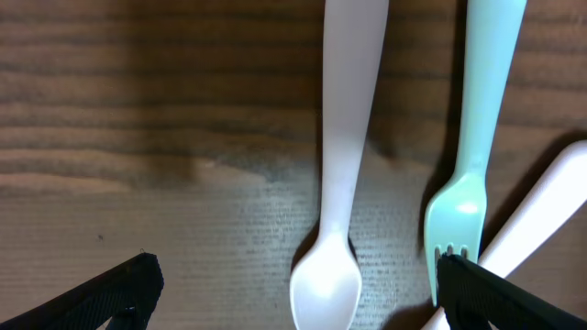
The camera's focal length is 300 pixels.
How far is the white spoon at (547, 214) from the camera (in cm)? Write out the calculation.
Actual span ≈ 2.0 cm
Endpoints: (525, 197), (561, 225)
Span in pixels = √((561 - 525)² + (225 - 197)²) = 46 px
Depth = focal length · actual span / span in pixels = 300 · 2.0 / 46 = 13.0 cm
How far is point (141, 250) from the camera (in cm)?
13.9
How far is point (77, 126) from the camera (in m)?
0.122
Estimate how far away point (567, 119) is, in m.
0.119
